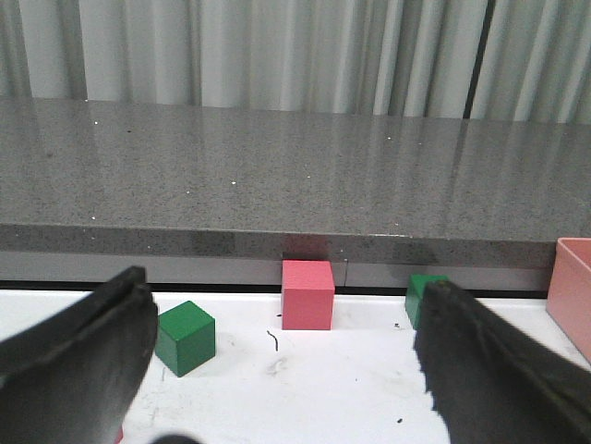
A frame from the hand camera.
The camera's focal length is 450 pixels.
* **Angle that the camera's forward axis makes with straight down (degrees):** 62 degrees
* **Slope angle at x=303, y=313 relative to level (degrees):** 89 degrees
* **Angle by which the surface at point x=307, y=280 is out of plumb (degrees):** 89 degrees
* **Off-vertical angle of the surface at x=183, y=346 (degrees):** 2 degrees
